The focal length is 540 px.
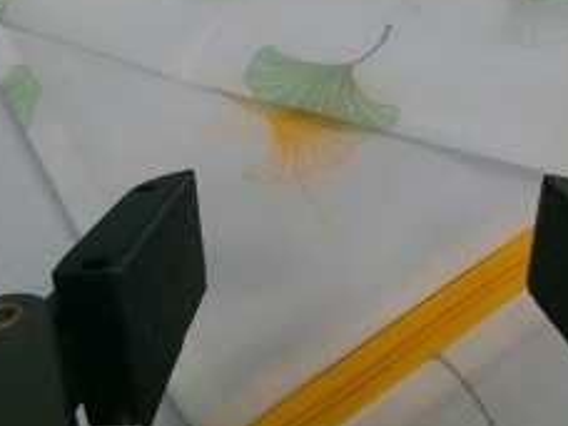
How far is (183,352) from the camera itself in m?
0.13

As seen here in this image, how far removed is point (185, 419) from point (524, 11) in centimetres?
18.4

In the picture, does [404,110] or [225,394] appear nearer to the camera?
[225,394]

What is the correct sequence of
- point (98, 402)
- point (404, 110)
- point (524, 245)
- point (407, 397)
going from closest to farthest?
point (98, 402), point (407, 397), point (524, 245), point (404, 110)

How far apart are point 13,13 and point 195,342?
0.506 ft

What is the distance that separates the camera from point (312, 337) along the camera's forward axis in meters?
0.13

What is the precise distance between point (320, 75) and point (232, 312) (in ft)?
0.29

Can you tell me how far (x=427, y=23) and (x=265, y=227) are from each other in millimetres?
105

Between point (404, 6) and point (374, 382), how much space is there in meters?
0.14

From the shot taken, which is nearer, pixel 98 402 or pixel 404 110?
pixel 98 402

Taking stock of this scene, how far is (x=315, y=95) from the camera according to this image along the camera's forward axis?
0.592ft

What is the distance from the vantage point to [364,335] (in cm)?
13.3

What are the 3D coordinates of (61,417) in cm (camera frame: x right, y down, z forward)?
(-2.3, 2.1, 5.7)

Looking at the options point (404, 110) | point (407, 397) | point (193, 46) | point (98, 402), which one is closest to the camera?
point (98, 402)

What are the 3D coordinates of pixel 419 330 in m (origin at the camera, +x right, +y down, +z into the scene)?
(0.034, 0.029, 0.132)

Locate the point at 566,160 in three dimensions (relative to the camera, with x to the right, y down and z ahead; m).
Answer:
(0.088, -0.016, 0.160)

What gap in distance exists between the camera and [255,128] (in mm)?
175

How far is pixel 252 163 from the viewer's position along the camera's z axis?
167mm

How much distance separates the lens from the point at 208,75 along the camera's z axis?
0.19 m

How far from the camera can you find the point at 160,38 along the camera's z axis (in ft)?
0.66

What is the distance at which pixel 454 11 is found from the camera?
7.91 inches

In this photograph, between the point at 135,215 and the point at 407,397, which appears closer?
the point at 135,215
